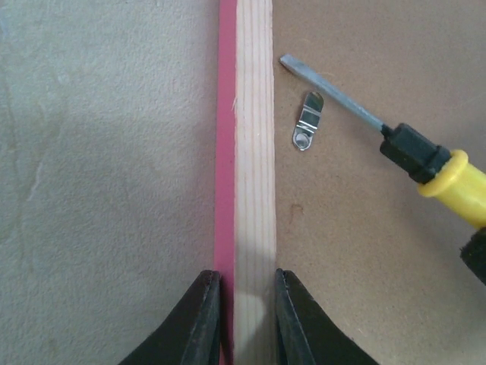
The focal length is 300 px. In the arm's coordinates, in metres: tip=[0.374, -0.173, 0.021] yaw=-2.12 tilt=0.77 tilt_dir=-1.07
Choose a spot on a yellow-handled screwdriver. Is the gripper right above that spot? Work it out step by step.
Yellow-handled screwdriver: pixel (444, 174)
Spot straight below the gripper: (248, 288)
Error right in the picture ≈ 0.055 m
Error up in the picture ≈ 0.035 m
Picture right, in the arm's axes = (cos(yaw), sin(yaw)) = (cos(-2.12), sin(-2.12)) = (-0.522, -0.853)
Picture up, in the arm's axes = (-sin(yaw), cos(yaw)) = (0.853, -0.522)
Move = error right · picture right + error up · picture up = 0.055 · (-0.522, -0.853) + 0.035 · (0.853, -0.522) = (0.001, -0.065) m
Goal = tip + move = (0.374, -0.173) + (0.001, -0.065) = (0.375, -0.238) m
Length of the move = √(0.001² + (-0.065)²) = 0.065 m
Lined up (within 0.02 m)? 0.065 ≥ 0.02, so no
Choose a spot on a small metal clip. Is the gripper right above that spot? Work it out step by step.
Small metal clip: pixel (307, 123)
Spot straight below the gripper: (248, 288)
Error right in the picture ≈ 0.025 m
Error up in the picture ≈ 0.059 m
Picture right, in the arm's axes = (cos(yaw), sin(yaw)) = (cos(-2.12), sin(-2.12)) = (-0.522, -0.853)
Picture up, in the arm's axes = (-sin(yaw), cos(yaw)) = (0.853, -0.522)
Move = error right · picture right + error up · picture up = 0.025 · (-0.522, -0.853) + 0.059 · (0.853, -0.522) = (0.037, -0.052) m
Goal = tip + move = (0.374, -0.173) + (0.037, -0.052) = (0.411, -0.225) m
Length of the move = √(0.037² + (-0.052)²) = 0.064 m
Lined up (within 0.02 m)? 0.064 ≥ 0.02, so no
